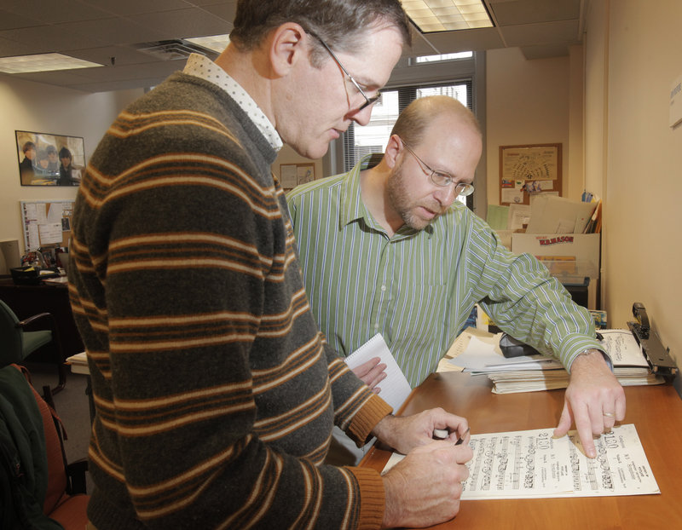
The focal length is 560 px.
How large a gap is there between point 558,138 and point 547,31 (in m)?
1.44

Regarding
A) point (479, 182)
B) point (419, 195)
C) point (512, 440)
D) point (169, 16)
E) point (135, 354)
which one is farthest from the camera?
point (479, 182)

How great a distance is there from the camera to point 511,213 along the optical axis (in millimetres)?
4352

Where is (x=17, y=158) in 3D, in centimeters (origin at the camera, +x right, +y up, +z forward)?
(-365, 121, 626)

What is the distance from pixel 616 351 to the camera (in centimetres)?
136

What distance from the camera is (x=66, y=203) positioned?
6.93m

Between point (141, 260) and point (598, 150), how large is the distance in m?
3.29

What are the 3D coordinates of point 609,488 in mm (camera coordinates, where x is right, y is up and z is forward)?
(398, -332, 824)

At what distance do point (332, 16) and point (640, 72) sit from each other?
1.36 metres

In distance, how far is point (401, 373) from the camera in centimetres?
140

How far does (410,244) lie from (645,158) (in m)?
0.72

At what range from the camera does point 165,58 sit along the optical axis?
5.43 metres

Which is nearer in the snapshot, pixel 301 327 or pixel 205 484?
pixel 205 484

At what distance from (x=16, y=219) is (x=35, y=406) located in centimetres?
543

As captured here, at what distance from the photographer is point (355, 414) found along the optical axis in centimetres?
105

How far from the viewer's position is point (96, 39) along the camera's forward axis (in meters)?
4.78

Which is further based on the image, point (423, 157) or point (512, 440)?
point (423, 157)

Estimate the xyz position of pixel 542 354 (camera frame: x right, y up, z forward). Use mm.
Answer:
(523, -231, 1441)

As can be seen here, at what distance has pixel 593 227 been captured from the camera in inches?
115

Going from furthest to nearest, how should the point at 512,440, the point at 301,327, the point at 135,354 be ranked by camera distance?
the point at 512,440 > the point at 301,327 > the point at 135,354

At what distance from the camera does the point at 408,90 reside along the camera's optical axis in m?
7.14

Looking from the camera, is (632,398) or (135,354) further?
(632,398)

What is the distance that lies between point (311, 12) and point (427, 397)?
2.99 feet
